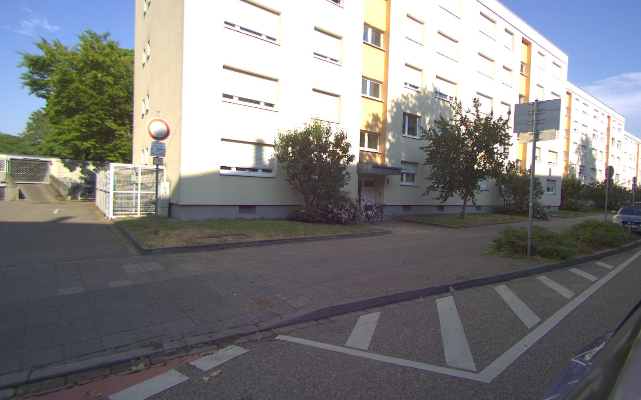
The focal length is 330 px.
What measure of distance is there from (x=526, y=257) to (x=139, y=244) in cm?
922

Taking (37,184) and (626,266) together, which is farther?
(37,184)

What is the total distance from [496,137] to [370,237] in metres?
9.10

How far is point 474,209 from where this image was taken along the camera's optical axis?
2421 cm

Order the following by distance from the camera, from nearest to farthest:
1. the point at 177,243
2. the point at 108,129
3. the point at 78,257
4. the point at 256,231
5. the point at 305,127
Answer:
the point at 78,257 < the point at 177,243 < the point at 256,231 < the point at 305,127 < the point at 108,129

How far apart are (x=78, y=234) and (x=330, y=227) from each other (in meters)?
7.45

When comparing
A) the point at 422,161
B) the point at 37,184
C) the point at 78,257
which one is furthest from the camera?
the point at 37,184

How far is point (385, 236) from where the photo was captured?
11113mm

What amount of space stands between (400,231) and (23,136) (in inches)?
2658

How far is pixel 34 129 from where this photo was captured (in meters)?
56.0

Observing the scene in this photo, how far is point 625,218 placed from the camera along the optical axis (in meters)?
16.5

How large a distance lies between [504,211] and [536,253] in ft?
59.7

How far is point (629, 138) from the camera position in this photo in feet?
225

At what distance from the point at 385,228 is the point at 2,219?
1529 cm

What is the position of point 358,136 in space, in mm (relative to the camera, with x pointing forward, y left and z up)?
(17013, -2154, 2969)

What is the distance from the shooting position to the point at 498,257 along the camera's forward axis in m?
8.01

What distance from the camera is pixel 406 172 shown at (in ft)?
64.7

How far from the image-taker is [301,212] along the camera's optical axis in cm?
1331

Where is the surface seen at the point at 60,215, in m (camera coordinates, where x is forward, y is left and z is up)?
(15.12, 11.67, -0.86)

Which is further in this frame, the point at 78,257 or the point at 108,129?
the point at 108,129

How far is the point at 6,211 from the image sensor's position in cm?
1616

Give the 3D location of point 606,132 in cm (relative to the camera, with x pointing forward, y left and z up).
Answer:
(5117, -4487, 953)

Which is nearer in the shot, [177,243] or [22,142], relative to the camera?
[177,243]
